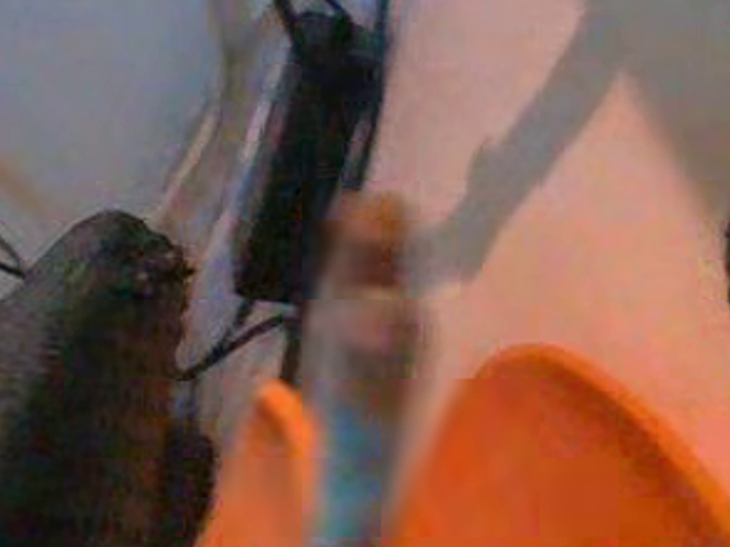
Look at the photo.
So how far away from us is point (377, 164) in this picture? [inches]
16.0 in
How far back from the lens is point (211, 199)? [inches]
20.2 in
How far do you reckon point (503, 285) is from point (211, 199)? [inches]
10.7 in
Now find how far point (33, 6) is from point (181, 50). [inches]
2.6 in
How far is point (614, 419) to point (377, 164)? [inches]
9.6 in
